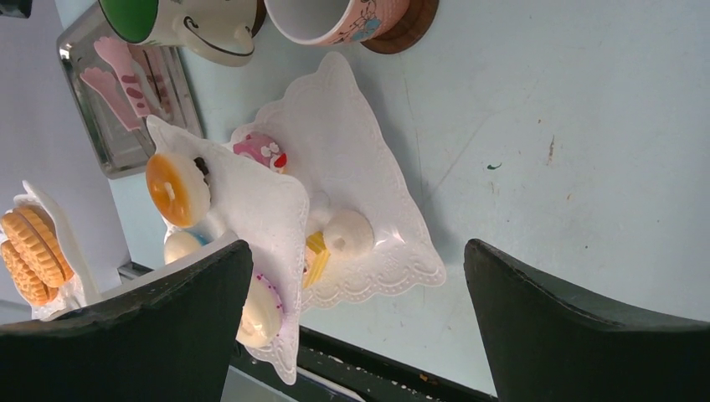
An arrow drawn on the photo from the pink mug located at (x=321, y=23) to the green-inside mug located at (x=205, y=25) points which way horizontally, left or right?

left

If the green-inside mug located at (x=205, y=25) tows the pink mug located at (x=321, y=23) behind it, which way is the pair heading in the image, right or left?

left

